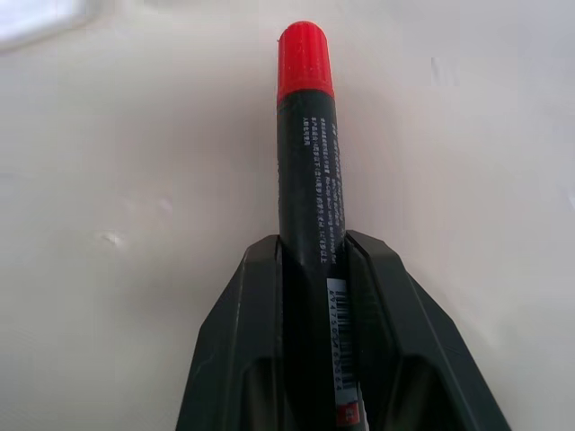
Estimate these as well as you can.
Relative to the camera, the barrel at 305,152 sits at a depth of nine centimetres.
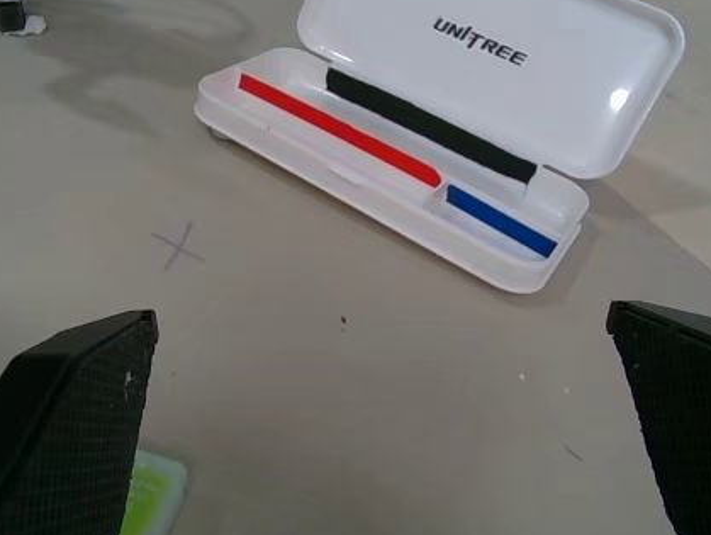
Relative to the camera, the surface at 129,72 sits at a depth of thirty-seven centimetres.
